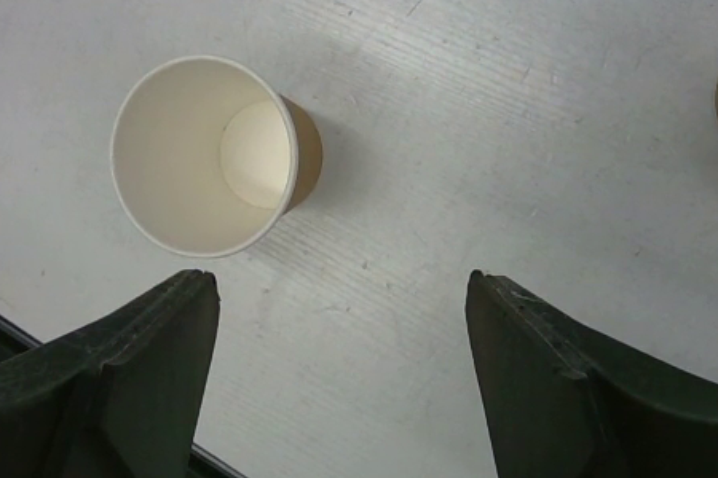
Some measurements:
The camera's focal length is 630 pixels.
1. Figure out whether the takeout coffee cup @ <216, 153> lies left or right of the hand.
left
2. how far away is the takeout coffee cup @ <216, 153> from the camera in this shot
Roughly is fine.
36 centimetres
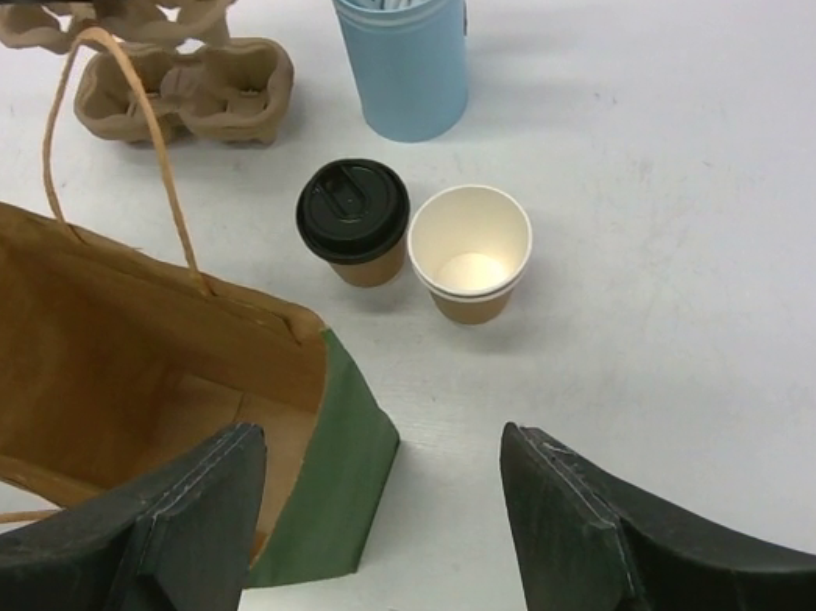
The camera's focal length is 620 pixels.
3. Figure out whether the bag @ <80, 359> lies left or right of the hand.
left
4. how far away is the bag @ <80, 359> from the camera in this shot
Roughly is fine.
41 centimetres
